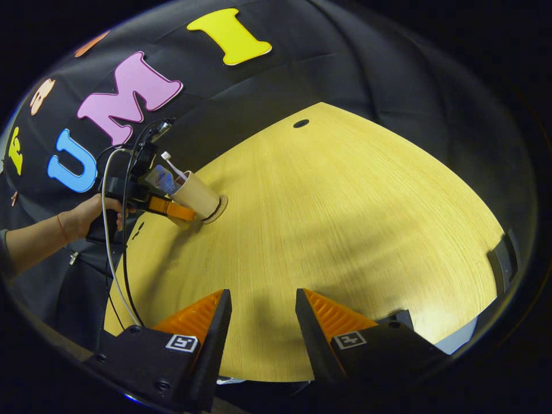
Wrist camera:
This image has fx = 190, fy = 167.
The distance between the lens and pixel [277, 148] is 0.465m.
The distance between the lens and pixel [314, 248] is 0.221m.
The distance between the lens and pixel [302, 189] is 0.307m.
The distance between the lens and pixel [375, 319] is 0.124m.
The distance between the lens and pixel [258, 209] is 0.331m.
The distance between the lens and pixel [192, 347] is 0.057m.
